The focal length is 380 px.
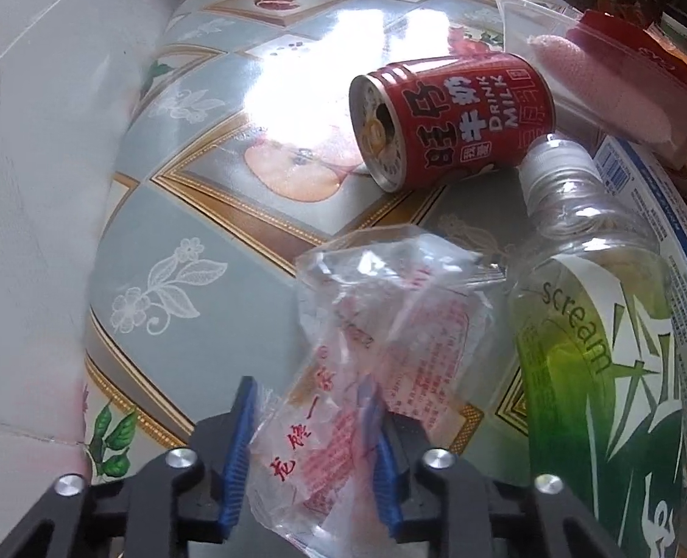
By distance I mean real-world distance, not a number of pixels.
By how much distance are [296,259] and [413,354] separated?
0.07 m

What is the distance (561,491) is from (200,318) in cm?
14.1

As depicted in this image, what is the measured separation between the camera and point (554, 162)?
5.53 inches

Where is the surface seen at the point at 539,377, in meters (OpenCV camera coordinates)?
(0.071, 0.034, 0.118)

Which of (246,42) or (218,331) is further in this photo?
(246,42)

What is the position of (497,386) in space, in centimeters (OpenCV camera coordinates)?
(6.5, 4.4, 14.3)

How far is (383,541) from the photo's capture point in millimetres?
101

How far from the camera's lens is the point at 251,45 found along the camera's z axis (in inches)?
10.80

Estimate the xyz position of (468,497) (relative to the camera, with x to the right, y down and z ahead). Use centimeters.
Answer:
(2.7, 4.4, 6.4)

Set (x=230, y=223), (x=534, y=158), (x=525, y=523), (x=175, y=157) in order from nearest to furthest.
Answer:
(x=525, y=523) → (x=534, y=158) → (x=230, y=223) → (x=175, y=157)

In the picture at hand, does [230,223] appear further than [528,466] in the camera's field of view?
Yes

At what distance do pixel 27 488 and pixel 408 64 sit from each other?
0.798ft

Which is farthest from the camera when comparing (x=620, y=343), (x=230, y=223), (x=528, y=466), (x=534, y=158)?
(x=230, y=223)

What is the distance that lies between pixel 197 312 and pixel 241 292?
0.02 m

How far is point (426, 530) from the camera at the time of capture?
6.5 cm

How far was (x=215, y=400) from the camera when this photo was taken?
0.13 m

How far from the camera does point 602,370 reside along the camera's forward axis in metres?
0.10

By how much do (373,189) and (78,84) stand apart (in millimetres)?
206

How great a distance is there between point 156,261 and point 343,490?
0.13 m

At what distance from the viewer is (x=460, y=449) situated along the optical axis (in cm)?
13.0

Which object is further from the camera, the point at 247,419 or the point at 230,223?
the point at 230,223

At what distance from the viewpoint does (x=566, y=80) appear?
0.561ft

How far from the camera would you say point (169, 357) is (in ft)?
0.45
